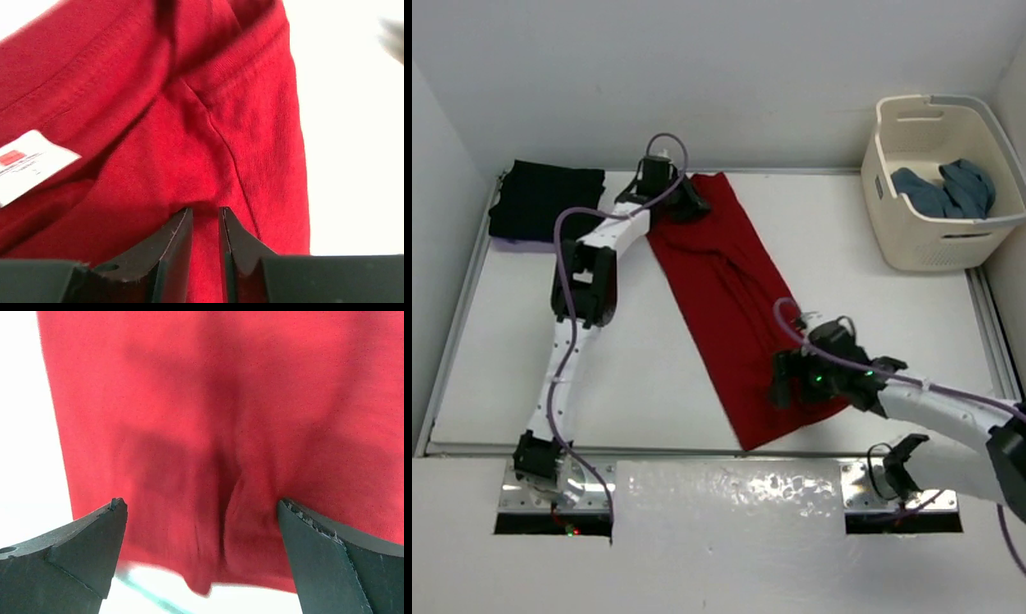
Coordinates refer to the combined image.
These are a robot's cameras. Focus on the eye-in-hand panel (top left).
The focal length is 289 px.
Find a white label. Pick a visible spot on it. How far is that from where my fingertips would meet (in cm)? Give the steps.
Where the fingertips would meet: pixel (200, 208), depth ≈ 14.9 cm
White label: pixel (21, 173), depth ≈ 10.9 cm
Forward = object depth − fingertip depth = 10.9 − 14.9 = -4.0 cm
Right of the fingertips ≈ -6.7 cm
Down from the fingertips ≈ -1.7 cm
Straight-line distance = √(forward² + right² + down²) = √((-4.0)² + (-6.7)² + (-1.7)²) = 8.0 cm
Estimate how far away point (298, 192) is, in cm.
18.2
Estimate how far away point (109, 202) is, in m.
0.124
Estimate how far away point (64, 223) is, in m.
0.115
